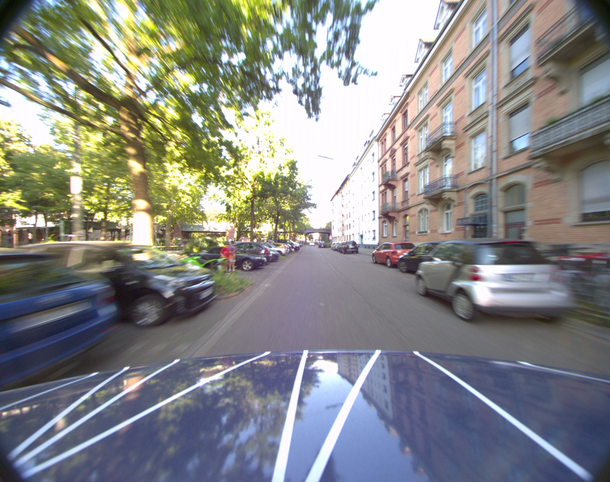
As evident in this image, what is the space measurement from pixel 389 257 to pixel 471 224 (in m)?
5.01

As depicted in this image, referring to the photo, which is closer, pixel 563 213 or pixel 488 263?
pixel 488 263

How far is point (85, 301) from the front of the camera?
240 centimetres

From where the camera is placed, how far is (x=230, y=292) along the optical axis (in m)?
5.97

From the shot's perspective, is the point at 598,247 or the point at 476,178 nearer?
the point at 598,247

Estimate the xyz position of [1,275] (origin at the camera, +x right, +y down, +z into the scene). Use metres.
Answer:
(-2.88, 0.31, 2.02)

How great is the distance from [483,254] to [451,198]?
12.7 metres

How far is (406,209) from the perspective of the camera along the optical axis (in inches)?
860

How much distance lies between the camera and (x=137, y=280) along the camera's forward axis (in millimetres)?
3701

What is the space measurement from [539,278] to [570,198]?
8055 mm

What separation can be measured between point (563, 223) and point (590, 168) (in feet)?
6.72

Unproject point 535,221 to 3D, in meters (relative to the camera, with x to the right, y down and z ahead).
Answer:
(10.11, -0.95, 9.43)

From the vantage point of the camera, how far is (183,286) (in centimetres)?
408

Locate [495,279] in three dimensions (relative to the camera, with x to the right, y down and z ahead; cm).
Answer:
(321, 61, 363)

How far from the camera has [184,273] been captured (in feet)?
15.7

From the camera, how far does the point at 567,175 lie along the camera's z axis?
326 inches

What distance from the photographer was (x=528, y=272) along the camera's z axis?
3612 mm

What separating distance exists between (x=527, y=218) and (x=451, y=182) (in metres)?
6.22

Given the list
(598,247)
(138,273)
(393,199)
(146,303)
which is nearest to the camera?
(146,303)

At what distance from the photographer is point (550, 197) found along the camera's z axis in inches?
347

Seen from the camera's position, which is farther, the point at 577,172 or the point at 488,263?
the point at 577,172

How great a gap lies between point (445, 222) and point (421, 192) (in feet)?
14.9

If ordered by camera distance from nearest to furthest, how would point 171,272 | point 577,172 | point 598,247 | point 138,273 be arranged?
point 138,273, point 171,272, point 598,247, point 577,172
